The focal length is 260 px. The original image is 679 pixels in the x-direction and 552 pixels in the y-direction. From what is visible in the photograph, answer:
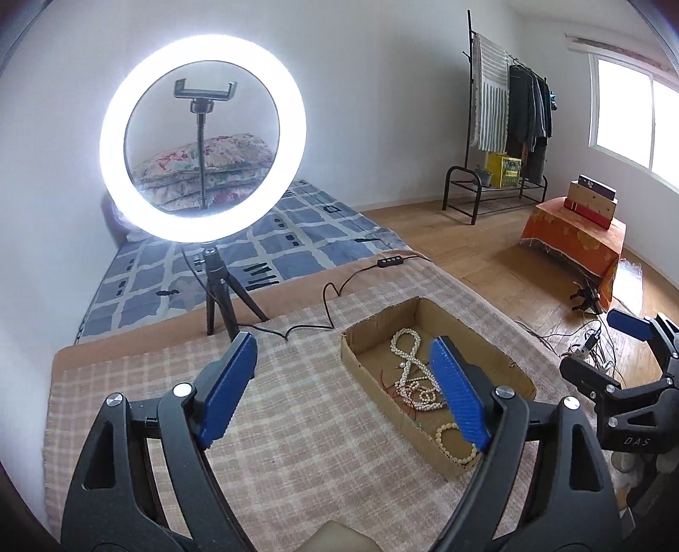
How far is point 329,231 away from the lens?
85.9 cm

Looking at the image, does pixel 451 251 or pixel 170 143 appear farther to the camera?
pixel 451 251

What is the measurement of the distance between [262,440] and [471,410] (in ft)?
1.018

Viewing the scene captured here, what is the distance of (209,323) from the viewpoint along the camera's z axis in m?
0.429

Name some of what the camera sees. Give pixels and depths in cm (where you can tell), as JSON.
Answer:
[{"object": "pink checked cloth", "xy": [314, 442], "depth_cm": 28.0}, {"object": "glowing white ring light", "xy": [203, 138]}]

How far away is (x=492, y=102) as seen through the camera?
1434 millimetres

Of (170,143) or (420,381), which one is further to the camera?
(170,143)

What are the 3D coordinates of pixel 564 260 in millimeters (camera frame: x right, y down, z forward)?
(1434, -48, 1219)

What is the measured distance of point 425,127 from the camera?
5.786 feet

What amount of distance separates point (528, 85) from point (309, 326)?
7.920 feet

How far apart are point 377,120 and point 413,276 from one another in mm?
1438

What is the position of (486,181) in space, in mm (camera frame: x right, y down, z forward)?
(1150, -680, 1751)

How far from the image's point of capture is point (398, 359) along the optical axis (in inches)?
15.22

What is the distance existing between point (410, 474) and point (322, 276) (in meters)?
0.449

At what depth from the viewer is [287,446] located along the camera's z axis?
27.3cm

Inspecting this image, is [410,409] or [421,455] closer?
[421,455]

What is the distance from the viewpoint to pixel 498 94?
56.13 inches

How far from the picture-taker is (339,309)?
503mm
